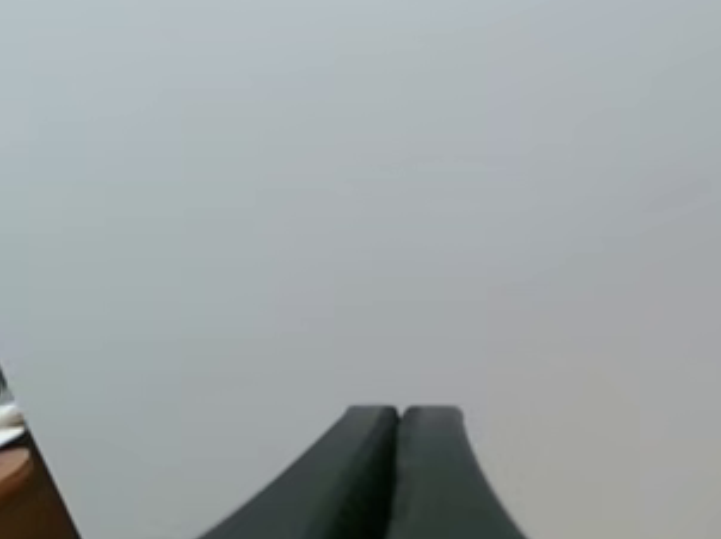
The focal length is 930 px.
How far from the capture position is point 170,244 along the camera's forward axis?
1.899 feet

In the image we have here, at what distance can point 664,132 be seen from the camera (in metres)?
0.467

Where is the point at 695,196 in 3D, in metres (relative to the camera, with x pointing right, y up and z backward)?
(0.177, 0.038, -0.472)

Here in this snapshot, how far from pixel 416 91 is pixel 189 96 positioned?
0.134m

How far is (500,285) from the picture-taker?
20.53 inches

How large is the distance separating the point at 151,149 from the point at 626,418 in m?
0.317

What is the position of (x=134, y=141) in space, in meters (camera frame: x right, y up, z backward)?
(-0.130, 0.075, -0.565)

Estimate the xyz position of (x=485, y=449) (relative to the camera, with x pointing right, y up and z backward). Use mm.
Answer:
(75, -107, -553)

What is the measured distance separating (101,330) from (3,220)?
0.295ft

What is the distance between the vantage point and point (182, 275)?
0.583 metres

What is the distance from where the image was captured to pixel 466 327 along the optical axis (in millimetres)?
535

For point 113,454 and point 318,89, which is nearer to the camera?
point 318,89

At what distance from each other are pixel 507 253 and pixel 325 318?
4.62 inches

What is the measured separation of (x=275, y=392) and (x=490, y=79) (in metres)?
0.236

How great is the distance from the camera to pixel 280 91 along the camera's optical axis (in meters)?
0.528

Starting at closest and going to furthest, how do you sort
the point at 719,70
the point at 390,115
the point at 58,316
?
the point at 719,70 < the point at 390,115 < the point at 58,316

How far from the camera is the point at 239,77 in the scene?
1.748 feet

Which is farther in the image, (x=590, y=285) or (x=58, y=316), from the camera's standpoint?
(x=58, y=316)

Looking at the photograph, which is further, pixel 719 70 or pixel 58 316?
pixel 58 316

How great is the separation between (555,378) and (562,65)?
0.178m

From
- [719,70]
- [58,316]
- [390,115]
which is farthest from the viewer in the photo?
[58,316]

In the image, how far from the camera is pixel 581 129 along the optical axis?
0.481 metres

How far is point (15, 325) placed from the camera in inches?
24.95
